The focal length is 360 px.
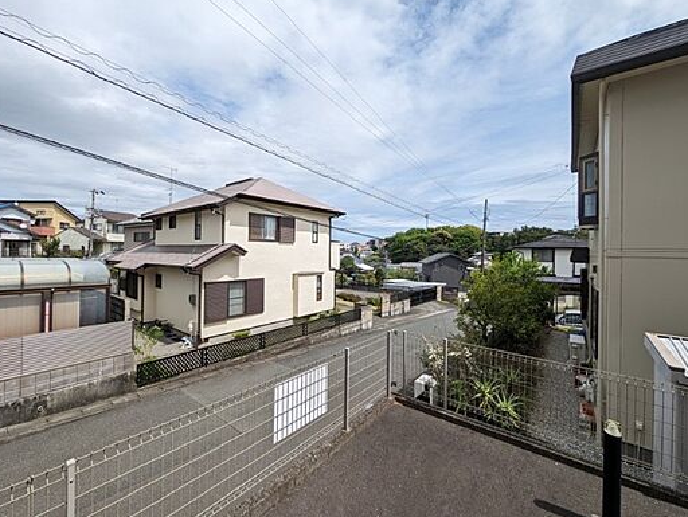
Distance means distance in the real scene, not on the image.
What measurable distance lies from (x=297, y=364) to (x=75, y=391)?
15.8 feet

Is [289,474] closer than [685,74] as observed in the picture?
Yes

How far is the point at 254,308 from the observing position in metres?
12.4

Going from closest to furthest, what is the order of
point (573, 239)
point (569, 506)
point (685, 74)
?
point (569, 506)
point (685, 74)
point (573, 239)

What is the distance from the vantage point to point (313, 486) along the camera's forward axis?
3.07 meters

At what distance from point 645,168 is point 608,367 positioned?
295 centimetres

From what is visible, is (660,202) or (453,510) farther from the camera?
(660,202)

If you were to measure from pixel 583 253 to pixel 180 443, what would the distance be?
1230 cm

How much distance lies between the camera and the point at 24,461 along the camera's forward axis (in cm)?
521

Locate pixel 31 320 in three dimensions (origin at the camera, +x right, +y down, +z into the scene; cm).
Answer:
(-607, 120, 711)

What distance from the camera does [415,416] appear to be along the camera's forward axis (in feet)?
14.1

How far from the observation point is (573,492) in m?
2.95

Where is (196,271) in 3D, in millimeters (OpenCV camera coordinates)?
(-4218, 383, 10451)

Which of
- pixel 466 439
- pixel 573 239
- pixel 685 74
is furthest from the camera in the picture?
pixel 573 239

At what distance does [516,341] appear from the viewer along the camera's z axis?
988cm

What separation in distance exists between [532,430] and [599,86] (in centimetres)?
549

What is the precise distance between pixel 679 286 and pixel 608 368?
1495 mm

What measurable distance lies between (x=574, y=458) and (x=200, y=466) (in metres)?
4.41

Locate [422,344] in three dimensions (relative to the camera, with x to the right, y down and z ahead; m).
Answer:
(1.73, 1.90, 8.05)

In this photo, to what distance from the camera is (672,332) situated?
4.99 meters

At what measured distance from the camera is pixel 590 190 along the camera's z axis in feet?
23.6

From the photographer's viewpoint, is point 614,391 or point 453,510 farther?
point 614,391

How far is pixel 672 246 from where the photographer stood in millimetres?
4963
